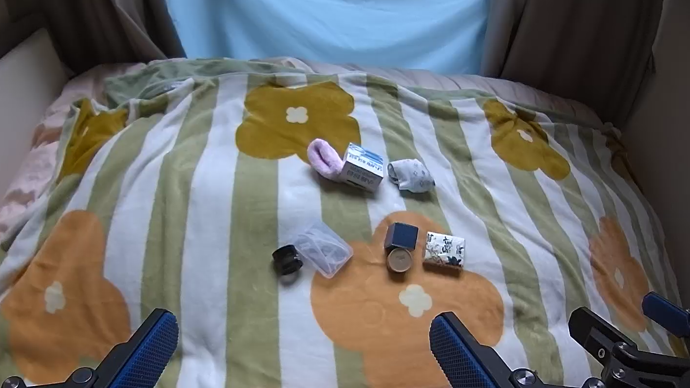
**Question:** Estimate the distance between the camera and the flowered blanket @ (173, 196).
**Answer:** About 437 millimetres

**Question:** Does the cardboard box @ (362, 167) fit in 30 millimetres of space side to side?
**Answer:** No

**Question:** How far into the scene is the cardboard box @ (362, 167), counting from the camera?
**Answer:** About 454 millimetres

